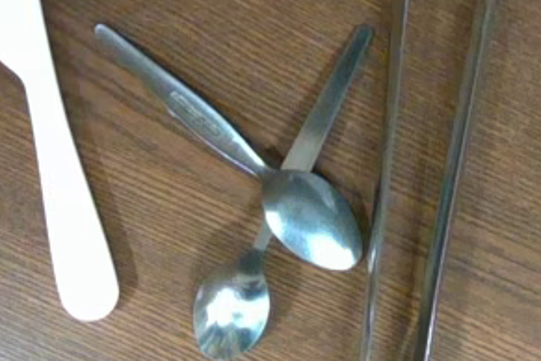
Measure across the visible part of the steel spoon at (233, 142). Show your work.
Real span ≈ 11.3 cm
Edges: (146, 54), (355, 264)
Apparent span = √((355 - 146)² + (264 - 54)²) = 296 px
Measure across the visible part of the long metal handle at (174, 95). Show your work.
Real span ≈ 8.6 cm
Edges: (95, 27), (264, 172)
Apparent span = √((264 - 95)² + (172 - 27)²) = 223 px
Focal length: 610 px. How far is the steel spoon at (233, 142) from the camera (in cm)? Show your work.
Distance from the camera = focal length × real span / apparent span = 610 × 11.3 / 296 = 23.3 cm
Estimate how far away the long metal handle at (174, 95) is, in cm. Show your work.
Distance from the camera = focal length × real span / apparent span = 610 × 8.6 / 223 = 23.5 cm
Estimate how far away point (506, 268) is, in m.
0.234
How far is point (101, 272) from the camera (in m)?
0.225
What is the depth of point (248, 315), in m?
0.226
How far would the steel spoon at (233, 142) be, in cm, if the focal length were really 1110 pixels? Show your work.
Distance from the camera = focal length × real span / apparent span = 1110 × 11.3 / 296 = 42.4 cm
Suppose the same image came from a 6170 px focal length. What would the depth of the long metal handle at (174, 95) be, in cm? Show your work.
Distance from the camera = focal length × real span / apparent span = 6170 × 8.6 / 223 = 237.9 cm
